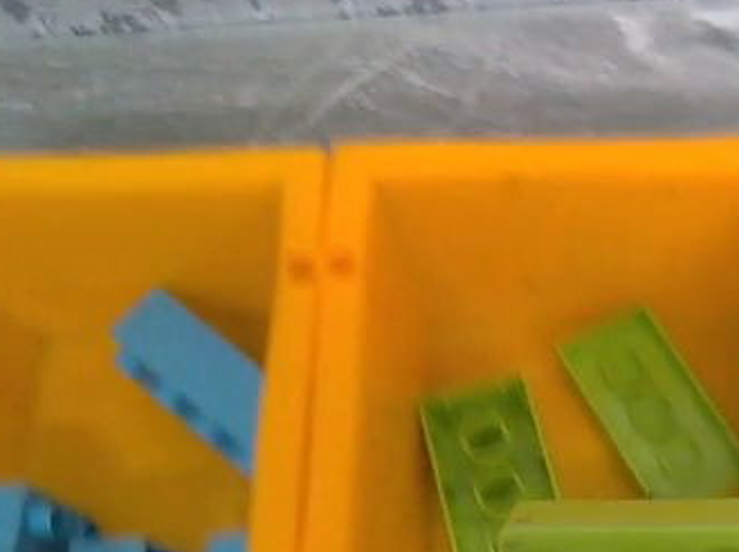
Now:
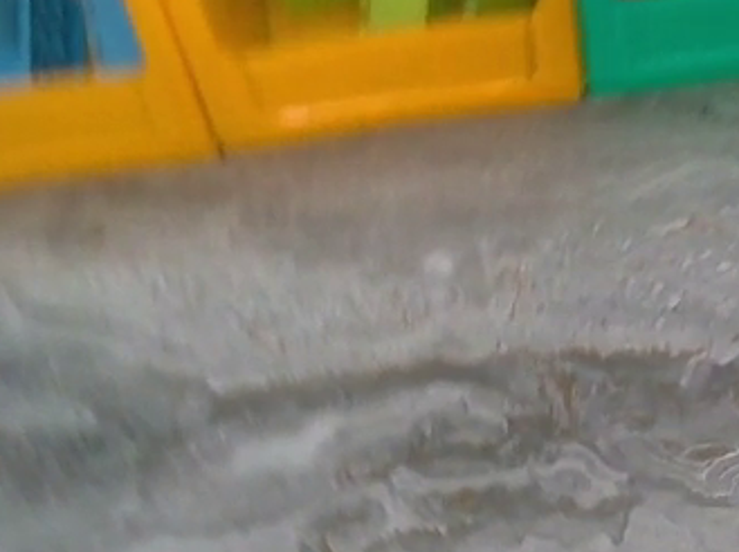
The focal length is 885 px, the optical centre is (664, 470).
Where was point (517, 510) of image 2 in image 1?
out of view
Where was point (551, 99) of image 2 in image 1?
out of view
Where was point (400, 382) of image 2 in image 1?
out of view
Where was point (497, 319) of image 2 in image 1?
out of view
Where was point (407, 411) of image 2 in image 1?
out of view
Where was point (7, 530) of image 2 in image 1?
out of view
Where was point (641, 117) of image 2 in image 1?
out of view
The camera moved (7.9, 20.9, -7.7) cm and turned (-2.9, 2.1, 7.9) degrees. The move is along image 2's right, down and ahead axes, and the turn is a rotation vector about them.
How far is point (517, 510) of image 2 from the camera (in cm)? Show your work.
In image 1: out of view, so can't triangulate
Depth ≈ 28.4 cm
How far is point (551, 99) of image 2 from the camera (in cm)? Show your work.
In image 1: out of view, so can't triangulate
Depth ≈ 29.6 cm
